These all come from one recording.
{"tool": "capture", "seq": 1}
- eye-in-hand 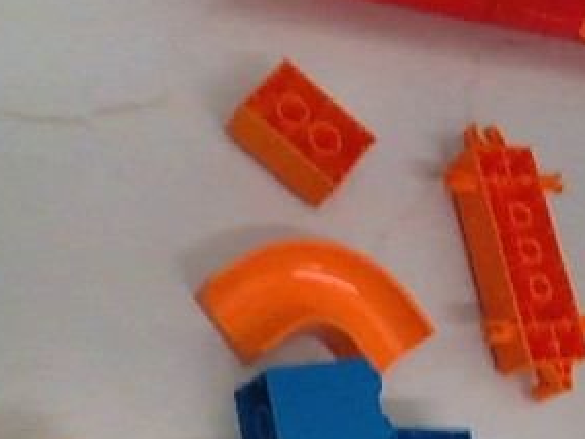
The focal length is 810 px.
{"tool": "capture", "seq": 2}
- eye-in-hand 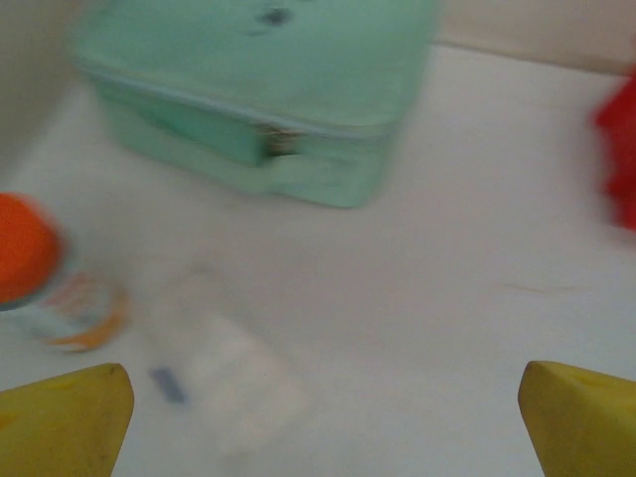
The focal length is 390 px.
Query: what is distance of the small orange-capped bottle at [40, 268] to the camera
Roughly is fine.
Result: Approximately 0.18 m.
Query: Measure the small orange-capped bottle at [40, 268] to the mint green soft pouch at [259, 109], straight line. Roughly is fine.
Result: Approximately 0.15 m.
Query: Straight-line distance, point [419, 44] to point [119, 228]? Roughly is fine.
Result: Approximately 0.27 m.
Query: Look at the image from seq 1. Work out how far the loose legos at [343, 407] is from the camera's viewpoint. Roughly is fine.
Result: Approximately 0.26 m.
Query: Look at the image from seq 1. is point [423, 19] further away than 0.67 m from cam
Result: No.
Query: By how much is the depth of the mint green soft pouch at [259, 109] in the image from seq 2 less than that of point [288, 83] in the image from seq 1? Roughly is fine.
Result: 0.06 m.
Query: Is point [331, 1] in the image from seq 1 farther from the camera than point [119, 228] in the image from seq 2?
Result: Yes.
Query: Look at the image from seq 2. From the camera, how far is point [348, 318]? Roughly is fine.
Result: Approximately 0.28 m.
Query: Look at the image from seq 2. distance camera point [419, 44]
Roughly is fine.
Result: Approximately 0.30 m.
